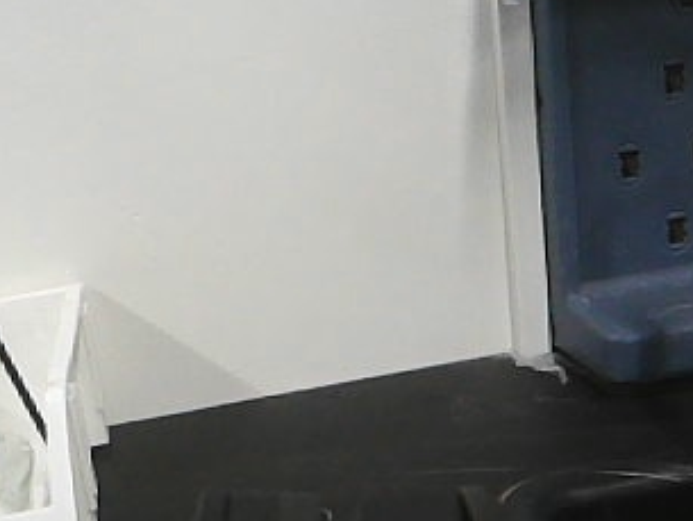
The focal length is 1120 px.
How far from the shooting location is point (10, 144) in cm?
75.3

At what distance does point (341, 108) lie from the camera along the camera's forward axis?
0.787 m

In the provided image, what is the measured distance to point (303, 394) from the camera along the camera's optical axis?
833 millimetres

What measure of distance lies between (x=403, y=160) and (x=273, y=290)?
13.3cm

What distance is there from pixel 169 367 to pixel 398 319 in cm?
17.4

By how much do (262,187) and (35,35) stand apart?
0.599 feet

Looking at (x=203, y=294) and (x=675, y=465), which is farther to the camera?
(x=203, y=294)

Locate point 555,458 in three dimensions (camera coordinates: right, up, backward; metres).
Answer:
(0.132, -0.125, -0.710)

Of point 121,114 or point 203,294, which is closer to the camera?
point 121,114

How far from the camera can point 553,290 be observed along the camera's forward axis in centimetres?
83.2

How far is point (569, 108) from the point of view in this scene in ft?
2.567

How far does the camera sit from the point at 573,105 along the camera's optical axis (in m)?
0.782

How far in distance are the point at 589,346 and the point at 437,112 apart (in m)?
0.197

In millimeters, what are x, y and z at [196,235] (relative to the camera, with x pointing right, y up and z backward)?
(-107, 18, -795)

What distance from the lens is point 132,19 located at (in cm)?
74.3

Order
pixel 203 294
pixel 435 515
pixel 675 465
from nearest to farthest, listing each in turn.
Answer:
pixel 435 515, pixel 675 465, pixel 203 294

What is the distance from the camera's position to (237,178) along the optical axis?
2.584 feet

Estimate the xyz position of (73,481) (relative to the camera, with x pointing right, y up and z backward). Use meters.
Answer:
(-0.147, -0.119, -0.603)

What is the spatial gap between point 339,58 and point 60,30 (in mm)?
187

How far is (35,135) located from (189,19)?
0.130 m

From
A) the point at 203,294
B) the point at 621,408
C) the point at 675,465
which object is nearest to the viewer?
the point at 675,465

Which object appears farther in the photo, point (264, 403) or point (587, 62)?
point (264, 403)

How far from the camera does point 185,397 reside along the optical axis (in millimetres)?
831
